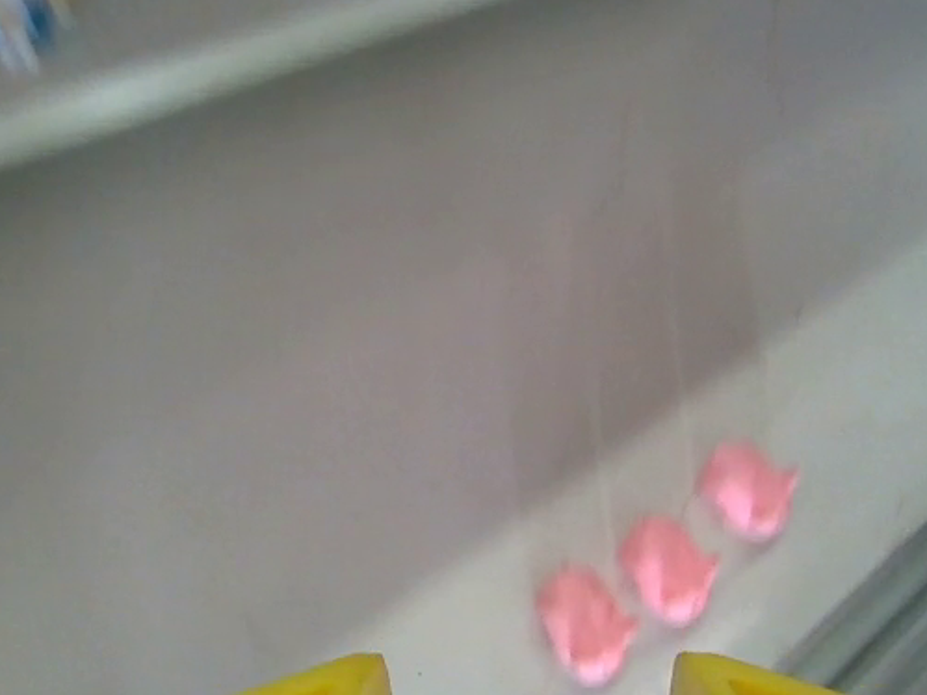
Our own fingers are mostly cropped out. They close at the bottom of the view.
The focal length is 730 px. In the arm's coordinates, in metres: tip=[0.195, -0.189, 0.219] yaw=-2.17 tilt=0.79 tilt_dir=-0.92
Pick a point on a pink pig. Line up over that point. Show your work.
Pink pig: at (744, 485)
Spot straight below the gripper: (370, 659)
Offset right in the picture ≈ 0.158 m
Offset up in the picture ≈ 0.070 m
Picture right, in the arm's axes = (cos(yaw), sin(yaw)) = (cos(-2.17), sin(-2.17)) = (-0.564, -0.826)
Picture up, in the arm's axes = (-sin(yaw), cos(yaw)) = (0.826, -0.564)
Move = offset right × picture right + offset up × picture up = 0.158 × (-0.564, -0.826) + 0.070 × (0.826, -0.564) = (-0.031, -0.170) m
Goal = tip + move = (0.195, -0.189) + (-0.031, -0.170) = (0.164, -0.359) m
Distance to move = √((-0.031)² + (-0.170)²) = 0.173 m
Lined up to begin with (within 0.02 m)? 0.173 ≥ 0.02, so no
